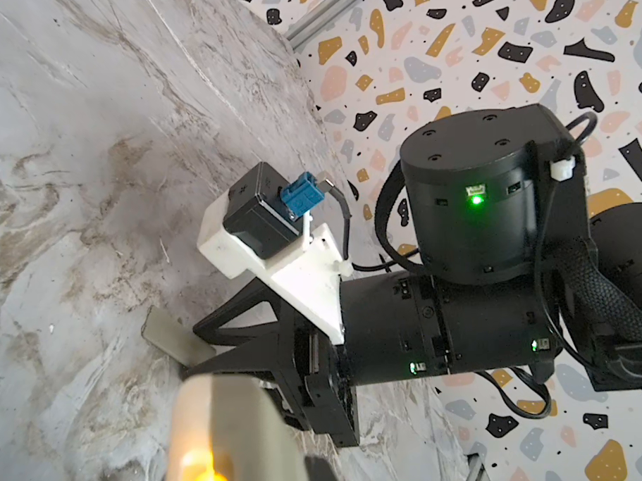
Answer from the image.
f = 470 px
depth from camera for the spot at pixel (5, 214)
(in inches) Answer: 9.0 inches.
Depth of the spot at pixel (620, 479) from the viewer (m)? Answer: 0.719 metres.
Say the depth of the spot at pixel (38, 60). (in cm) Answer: 28.9 centimetres.
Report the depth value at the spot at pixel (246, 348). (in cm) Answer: 27.3 centimetres.
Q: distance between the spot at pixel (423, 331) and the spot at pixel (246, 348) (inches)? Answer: 3.8 inches.
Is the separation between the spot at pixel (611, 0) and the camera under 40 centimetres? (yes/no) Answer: No.
